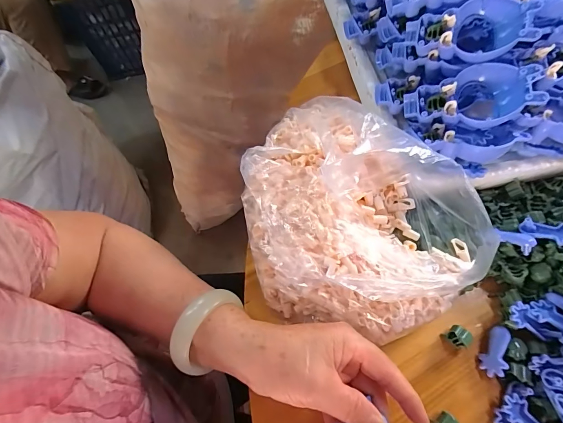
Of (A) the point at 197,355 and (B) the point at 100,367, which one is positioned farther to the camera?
(A) the point at 197,355

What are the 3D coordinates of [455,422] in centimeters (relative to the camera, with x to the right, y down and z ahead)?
(13.0, 15.8, 24.3)

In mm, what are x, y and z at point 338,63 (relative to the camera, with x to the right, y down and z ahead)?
(73, -189, 417)

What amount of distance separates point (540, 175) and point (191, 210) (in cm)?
97.5

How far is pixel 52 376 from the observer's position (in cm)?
19.9

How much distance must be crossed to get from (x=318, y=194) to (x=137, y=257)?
17.3 cm

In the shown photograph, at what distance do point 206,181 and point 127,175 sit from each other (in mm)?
244

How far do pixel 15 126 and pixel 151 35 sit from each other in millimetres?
297

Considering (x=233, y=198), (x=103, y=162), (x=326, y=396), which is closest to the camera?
(x=326, y=396)

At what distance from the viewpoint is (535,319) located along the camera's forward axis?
0.264 m

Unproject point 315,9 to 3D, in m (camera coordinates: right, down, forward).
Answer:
(0.060, -0.352, 0.565)

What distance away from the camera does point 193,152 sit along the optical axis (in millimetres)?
910

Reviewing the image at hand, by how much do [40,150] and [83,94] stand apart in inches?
43.75

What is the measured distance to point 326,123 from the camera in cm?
32.4

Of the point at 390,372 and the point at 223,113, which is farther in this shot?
the point at 223,113

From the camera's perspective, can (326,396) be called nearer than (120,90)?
Yes

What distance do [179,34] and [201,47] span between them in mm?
49

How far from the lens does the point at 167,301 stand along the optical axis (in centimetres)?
26.7

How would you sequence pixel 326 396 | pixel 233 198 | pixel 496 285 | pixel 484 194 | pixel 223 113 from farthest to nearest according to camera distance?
pixel 233 198
pixel 223 113
pixel 484 194
pixel 496 285
pixel 326 396

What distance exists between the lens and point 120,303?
28.6 cm

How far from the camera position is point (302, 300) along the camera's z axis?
278mm

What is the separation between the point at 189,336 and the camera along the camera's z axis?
0.248 meters

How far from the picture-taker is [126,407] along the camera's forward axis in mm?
230
